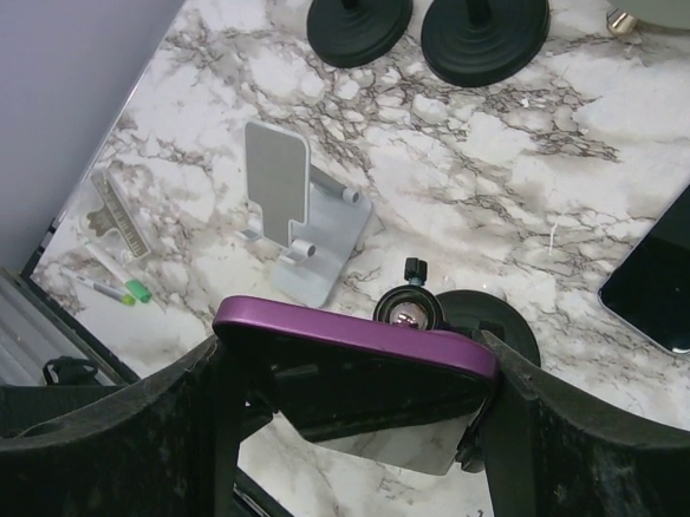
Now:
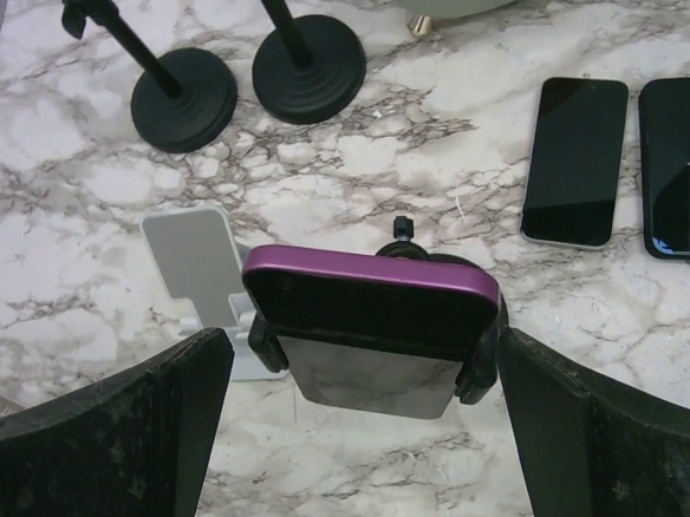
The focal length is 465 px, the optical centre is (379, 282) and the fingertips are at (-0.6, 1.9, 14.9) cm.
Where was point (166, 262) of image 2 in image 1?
[252, 168]
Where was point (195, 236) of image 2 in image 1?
[281, 157]
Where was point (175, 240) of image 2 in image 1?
[265, 153]
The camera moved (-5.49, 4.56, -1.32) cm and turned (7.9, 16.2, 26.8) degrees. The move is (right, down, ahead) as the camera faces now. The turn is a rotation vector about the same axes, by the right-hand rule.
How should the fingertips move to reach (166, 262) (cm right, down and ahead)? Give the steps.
Same point in image 1: (252, 168)
Lens distortion: small
With the camera's turn undone = (252, 168) rotated by (-7.9, -16.2, -26.8) degrees = (73, 331)
Disparity in x = 73 - 166 = -93 px
Pixels from centre = 73 - 379 = -306 px
Depth = (focal length * move right - pixels from centre * move ahead) / disparity = (465 * (-5.49) - (-306) * (-1.32)) / (-93) = (-2552.85 - 403.92) / (-93) = -2956.77 / (-93) = 31.8 cm
Right of the camera: about -14.7 cm
Down from the camera: about -1.3 cm
From the fingertips = (right, down, depth) - fingertips = (-14.7, -1.3, 31.8) - (-0.6, 1.9, 14.9) = (-14.1, -3.2, 16.9) cm
Would closing now pinch that exact spot? no
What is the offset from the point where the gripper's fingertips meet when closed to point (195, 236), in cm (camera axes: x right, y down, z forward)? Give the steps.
Same point in image 1: (281, 157)
Lens distortion: small
With the camera's turn undone = (281, 157) rotated by (-7.9, -16.2, -26.8) degrees = (102, 306)
Disparity in x = 102 - 195 = -93 px
Pixels from centre = 102 - 379 = -277 px
Depth = (focal length * move right - pixels from centre * move ahead) / disparity = (465 * (-5.49) - (-277) * (-1.32)) / (-93) = (-2552.85 - 365.64) / (-93) = -2918.49 / (-93) = 31.4 cm
Right of the camera = (x - centre x) * depth / focal length = (195 - 379) * 31.4 / 465 = -12.4 cm
Down from the camera = (y - centre y) * depth / focal length = (236 - 282) * 31.4 / 465 = -3.1 cm
From the fingertips = (right, down, depth) - fingertips = (-12.4, -3.1, 31.4) - (-0.6, 1.9, 14.9) = (-11.8, -5.0, 16.5) cm
Would closing now pinch that exact spot? no
